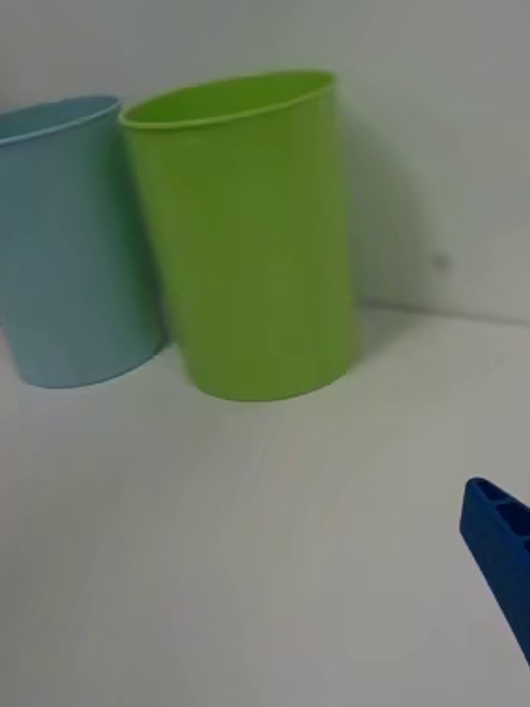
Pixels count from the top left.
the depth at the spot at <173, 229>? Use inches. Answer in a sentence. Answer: The z-distance from the camera to the spot at <173, 229> is 19.8 inches.
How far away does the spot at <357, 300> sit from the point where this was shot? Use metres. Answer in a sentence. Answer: Along the camera's viewing axis, the spot at <357, 300> is 0.677 metres out.
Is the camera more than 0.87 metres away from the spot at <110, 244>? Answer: no
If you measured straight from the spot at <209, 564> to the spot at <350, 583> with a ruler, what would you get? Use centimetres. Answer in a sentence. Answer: The actual distance between the spot at <209, 564> and the spot at <350, 583> is close to 8.3 centimetres.
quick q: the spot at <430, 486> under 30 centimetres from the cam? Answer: no
